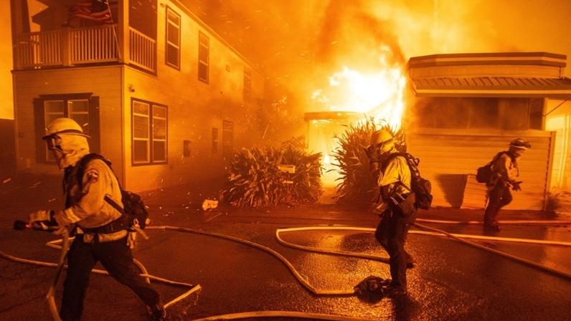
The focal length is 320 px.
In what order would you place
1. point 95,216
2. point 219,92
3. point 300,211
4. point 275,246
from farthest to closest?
1. point 219,92
2. point 300,211
3. point 275,246
4. point 95,216

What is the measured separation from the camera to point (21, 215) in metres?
7.61

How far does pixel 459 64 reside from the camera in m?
10.1

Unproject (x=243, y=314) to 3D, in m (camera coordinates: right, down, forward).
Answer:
(-0.41, 1.48, 3.04)

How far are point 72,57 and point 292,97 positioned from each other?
1736 centimetres

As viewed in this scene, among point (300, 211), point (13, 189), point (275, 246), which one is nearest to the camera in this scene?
point (275, 246)

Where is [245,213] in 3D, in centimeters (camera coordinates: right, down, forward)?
(-106, 142, 838)

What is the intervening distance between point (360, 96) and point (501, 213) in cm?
1047

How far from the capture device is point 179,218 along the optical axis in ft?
25.2

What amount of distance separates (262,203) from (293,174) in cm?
139

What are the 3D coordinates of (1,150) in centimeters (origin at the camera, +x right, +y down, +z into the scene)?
(-1779, -60, 1936)

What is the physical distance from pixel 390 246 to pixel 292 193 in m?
6.35

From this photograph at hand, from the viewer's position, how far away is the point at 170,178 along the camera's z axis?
13274 millimetres

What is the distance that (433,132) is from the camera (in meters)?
9.37

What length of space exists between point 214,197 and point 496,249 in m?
7.79

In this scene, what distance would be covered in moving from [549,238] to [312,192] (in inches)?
228

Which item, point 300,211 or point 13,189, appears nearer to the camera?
point 300,211

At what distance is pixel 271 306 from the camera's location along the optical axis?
3374 mm

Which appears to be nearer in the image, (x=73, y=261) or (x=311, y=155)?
(x=73, y=261)

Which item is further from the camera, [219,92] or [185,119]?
[219,92]

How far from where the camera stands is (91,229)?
8.59ft

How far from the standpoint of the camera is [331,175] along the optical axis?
16.1 m

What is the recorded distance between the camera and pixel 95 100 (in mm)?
10773
